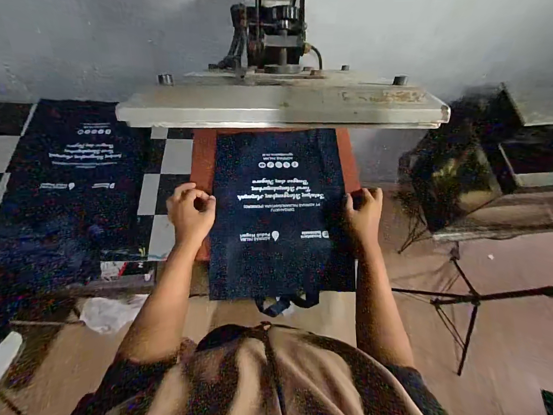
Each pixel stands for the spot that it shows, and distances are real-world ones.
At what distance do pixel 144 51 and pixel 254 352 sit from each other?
78.5 centimetres

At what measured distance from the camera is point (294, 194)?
0.594m

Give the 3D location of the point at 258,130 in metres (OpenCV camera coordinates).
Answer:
(-0.044, -0.189, 0.651)

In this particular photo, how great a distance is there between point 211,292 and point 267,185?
253mm

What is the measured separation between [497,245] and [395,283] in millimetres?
734

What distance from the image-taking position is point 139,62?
28.28 inches

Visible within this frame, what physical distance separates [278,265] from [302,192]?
173mm

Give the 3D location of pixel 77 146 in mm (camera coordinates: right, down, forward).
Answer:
(-572, -175, 757)

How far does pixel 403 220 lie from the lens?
1.688 metres

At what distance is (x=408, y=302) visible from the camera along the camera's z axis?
158.2 centimetres

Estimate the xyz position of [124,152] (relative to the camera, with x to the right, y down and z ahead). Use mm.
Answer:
(-468, -171, 814)

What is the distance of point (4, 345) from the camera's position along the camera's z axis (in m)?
0.900

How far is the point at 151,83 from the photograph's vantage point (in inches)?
29.72

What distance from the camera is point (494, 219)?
91.4cm

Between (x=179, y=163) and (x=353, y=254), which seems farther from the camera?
(x=179, y=163)

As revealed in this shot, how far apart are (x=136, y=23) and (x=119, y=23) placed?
40mm

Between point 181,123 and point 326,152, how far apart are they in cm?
39.4

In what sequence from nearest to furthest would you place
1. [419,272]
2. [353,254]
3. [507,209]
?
[353,254], [507,209], [419,272]

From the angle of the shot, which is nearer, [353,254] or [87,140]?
[353,254]

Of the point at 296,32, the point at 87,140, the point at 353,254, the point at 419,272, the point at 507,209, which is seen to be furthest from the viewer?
the point at 419,272

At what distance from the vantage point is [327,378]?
0.958 ft

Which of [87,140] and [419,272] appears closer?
[87,140]

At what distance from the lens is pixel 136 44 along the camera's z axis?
69.7 centimetres
